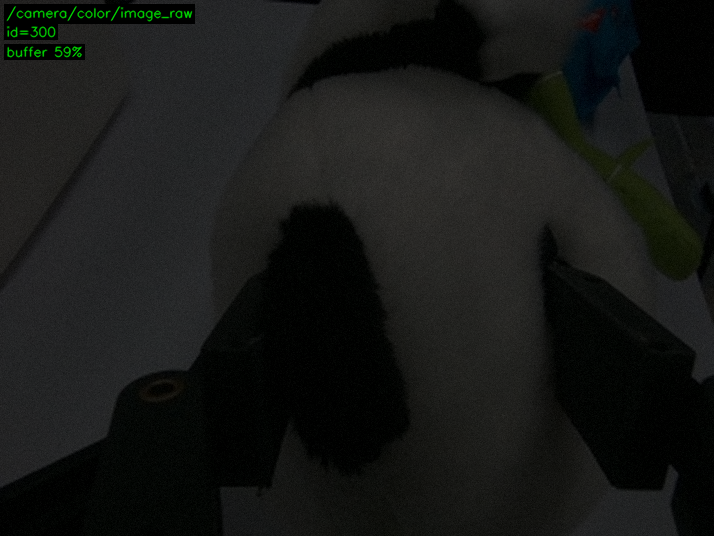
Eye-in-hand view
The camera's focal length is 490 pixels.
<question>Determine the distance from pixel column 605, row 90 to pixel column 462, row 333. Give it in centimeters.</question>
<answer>29.8 centimetres</answer>
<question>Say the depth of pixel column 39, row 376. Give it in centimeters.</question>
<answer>21.2 centimetres</answer>
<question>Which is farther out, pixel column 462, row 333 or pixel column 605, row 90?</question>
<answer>pixel column 605, row 90</answer>
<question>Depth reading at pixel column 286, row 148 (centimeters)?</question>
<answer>8.5 centimetres</answer>
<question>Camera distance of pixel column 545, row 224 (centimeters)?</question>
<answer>9.2 centimetres</answer>
